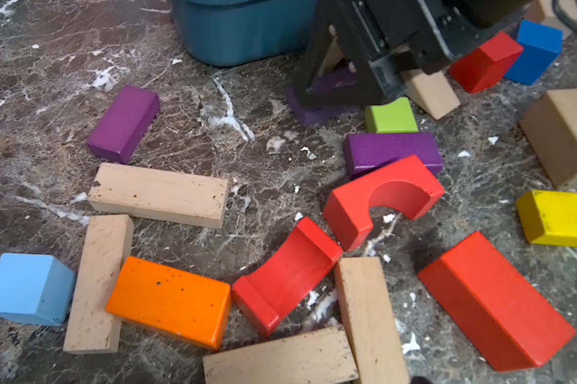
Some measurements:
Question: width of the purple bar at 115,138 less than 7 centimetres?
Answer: yes

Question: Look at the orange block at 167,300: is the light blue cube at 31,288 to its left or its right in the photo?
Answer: left

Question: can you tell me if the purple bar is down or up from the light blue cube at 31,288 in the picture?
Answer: up

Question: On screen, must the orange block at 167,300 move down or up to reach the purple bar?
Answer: up

